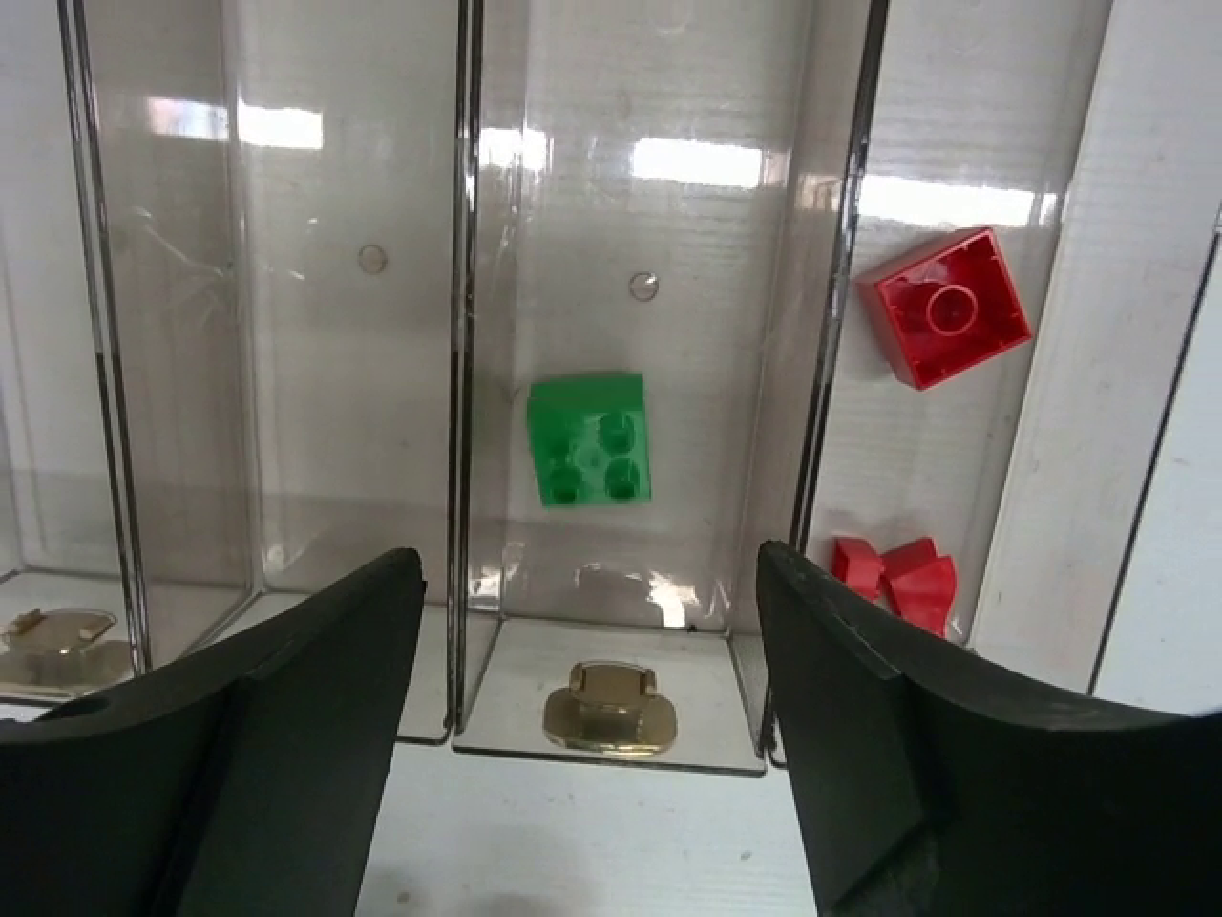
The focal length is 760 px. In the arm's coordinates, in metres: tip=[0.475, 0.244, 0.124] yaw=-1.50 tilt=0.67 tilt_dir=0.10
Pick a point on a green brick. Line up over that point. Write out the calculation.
Green brick: at (587, 428)
Spot straight below the gripper: (601, 490)
Offset right in the image ≈ -0.004 m
Offset up in the image ≈ 0.017 m
Image right, in the arm's axes = (cos(yaw), sin(yaw)) = (cos(-1.50), sin(-1.50)) = (0.071, -0.997)
Image up, in the arm's axes = (-sin(yaw), cos(yaw)) = (0.997, 0.071)
Move = offset right × image right + offset up × image up = -0.004 × (0.071, -0.997) + 0.017 × (0.997, 0.071) = (0.017, 0.005) m
New position = tip + move = (0.475, 0.244) + (0.017, 0.005) = (0.492, 0.249) m
Length of the move = √(0.017² + 0.005²) = 0.018 m
Already lined up (within 0.02 m)? 0.018 < 0.02, so yes
